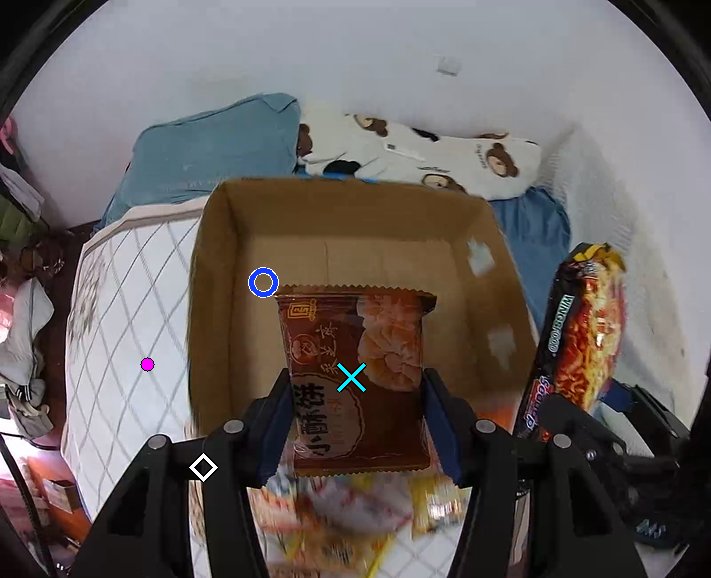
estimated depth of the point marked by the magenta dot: 9.9 in
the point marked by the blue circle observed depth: 12.2 in
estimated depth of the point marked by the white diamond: 2.1 in
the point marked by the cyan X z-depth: 4.1 in
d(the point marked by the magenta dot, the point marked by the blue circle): 7.1 in
